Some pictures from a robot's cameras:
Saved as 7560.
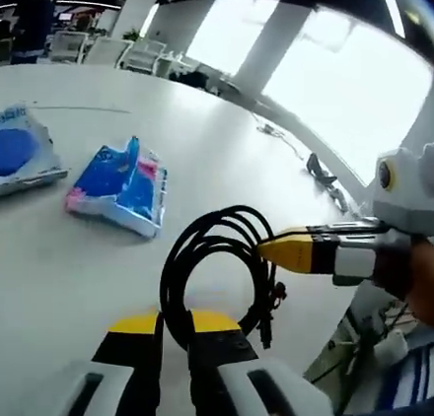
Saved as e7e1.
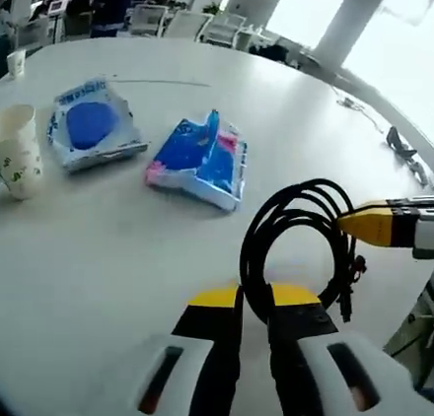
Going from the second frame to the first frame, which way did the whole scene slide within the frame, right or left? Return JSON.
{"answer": "left"}
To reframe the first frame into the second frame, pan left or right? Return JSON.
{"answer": "left"}
